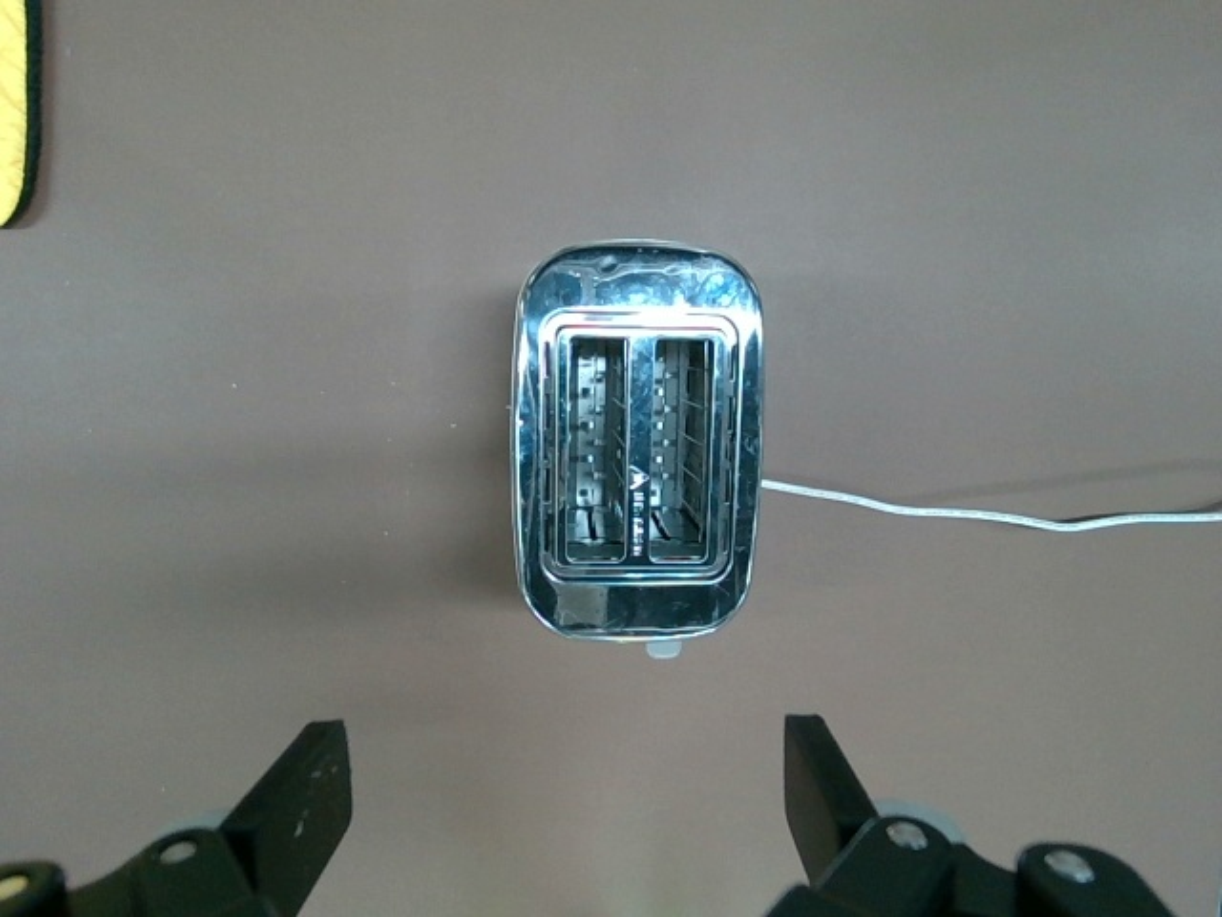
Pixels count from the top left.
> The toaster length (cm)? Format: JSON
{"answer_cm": 24.2}
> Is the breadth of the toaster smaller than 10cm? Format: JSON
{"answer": false}
